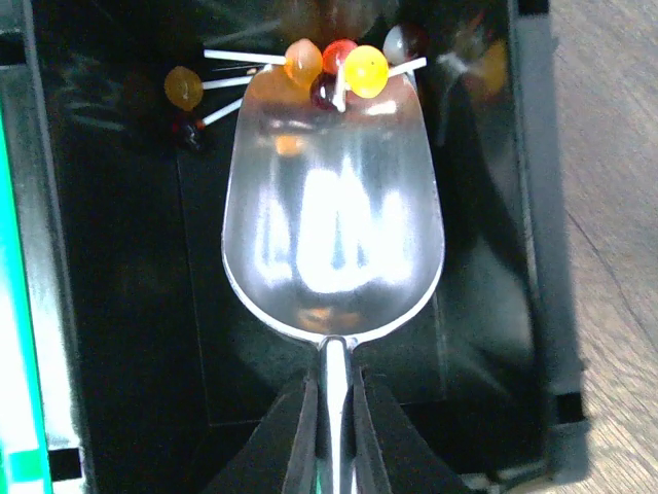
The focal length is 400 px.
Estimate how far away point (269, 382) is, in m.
0.166
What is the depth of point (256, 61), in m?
0.152
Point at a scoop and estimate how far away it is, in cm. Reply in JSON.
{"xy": [334, 242], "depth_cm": 11.8}
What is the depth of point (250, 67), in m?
0.156
